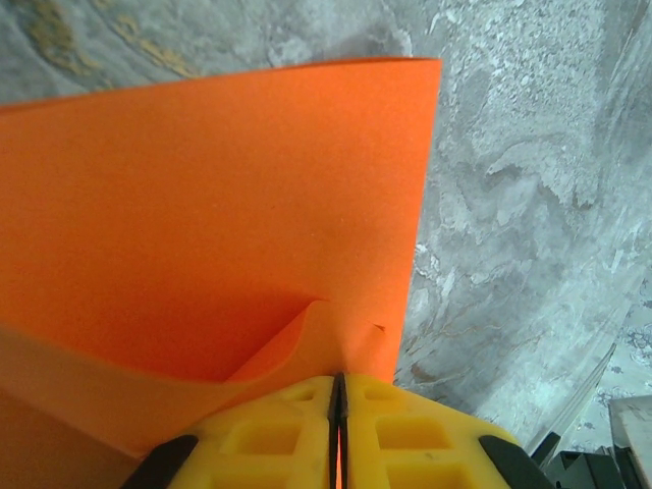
Does the camera see pixel 552,329 from a shorter distance than pixel 184,311? True or false?

false

Is pixel 289,327 located more distant from the camera compared to pixel 579,211? True or false?

false

Pixel 93,45 is how far from the camera (millimetres)?

40 millimetres

How far is pixel 93,45 from pixel 289,327 (millimetres)?

55 millimetres

Compute the depth of pixel 106,471 in camera coordinates. (in millimetres)

60 millimetres

Any idea how far pixel 552,329 is from pixel 216,279 (millimetres)?

237 millimetres

